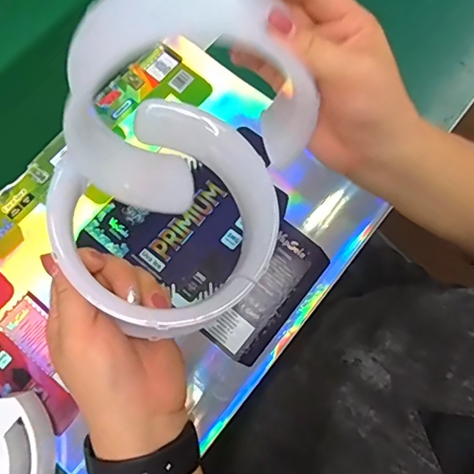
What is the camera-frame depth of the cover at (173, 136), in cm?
30.8
